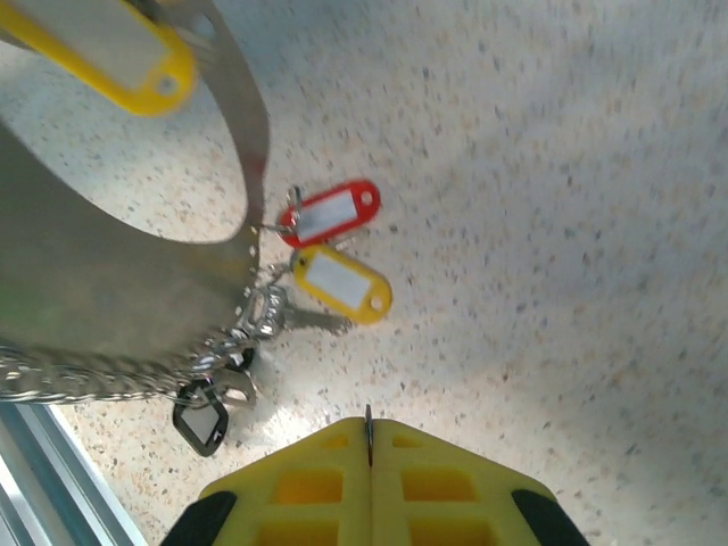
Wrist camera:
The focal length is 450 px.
Position of the yellow-headed key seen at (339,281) w.r.t. the fingertips, camera axes x right, y down, z forward, in centimetres.
(-1.3, -3.3, 10.5)

What is the vector from the point where the gripper's fingertips close together to the red tag? Camera axes: x right, y down, z forward. Unit: centimetres.
(-1.1, -6.7, 11.1)

